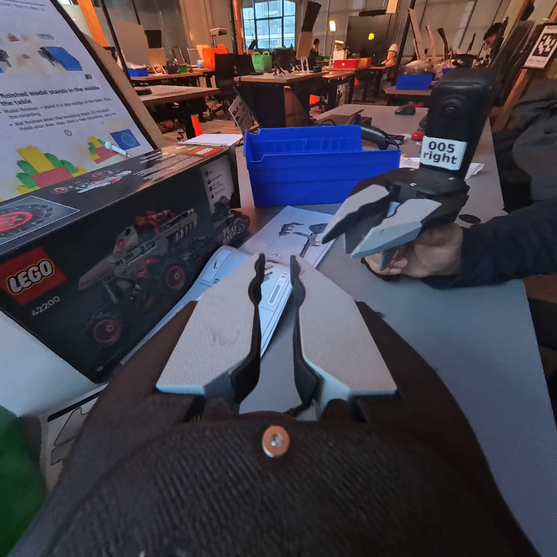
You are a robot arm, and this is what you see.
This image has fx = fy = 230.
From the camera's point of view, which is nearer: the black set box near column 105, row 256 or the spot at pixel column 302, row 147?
the black set box near column 105, row 256
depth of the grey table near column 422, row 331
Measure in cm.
26.0 centimetres
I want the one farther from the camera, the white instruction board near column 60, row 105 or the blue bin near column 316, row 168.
the blue bin
